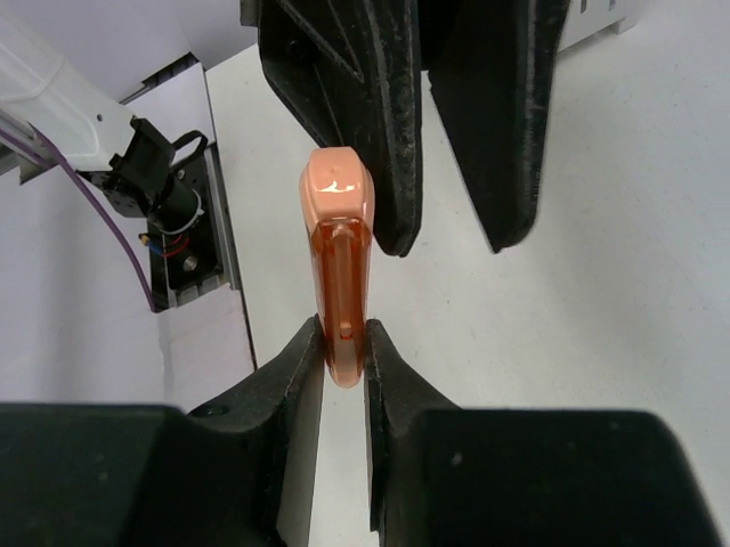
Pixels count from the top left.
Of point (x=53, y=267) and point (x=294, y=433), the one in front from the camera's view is point (x=294, y=433).
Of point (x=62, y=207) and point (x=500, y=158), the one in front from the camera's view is point (x=500, y=158).
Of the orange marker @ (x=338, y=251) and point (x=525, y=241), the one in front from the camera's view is the orange marker @ (x=338, y=251).
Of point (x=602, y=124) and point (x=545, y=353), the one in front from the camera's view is point (x=545, y=353).
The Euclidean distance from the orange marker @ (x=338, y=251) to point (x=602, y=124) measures 0.446 m.
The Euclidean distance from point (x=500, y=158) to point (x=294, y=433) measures 0.077 m.
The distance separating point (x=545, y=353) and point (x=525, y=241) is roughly 0.107 m.
